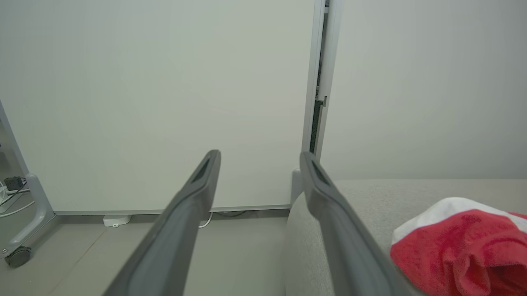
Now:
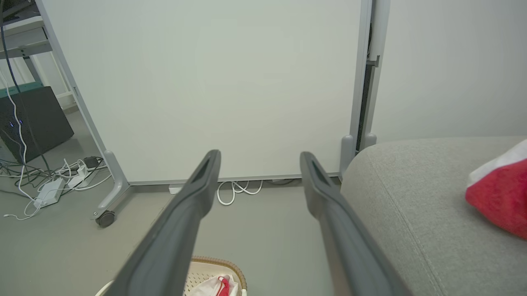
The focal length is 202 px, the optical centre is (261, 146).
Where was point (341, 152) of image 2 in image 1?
[292, 185]
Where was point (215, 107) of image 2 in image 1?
[162, 133]
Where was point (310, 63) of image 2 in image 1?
[262, 97]
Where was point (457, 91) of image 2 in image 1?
[394, 132]
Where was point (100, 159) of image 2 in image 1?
[25, 180]
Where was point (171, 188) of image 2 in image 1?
[106, 220]
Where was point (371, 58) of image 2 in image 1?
[319, 97]
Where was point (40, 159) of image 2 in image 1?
out of view
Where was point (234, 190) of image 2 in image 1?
hidden
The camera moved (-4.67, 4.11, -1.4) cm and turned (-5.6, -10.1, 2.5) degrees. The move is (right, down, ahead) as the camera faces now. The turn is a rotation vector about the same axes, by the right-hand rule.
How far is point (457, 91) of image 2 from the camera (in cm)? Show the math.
Match in image 1: (394, 132)
Lens distortion: too large to triangulate
Estimated depth ≈ 61.9 cm
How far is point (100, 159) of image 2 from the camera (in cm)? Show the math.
Match in image 1: (25, 180)
Lens distortion: too large to triangulate
Estimated depth ≈ 122.0 cm
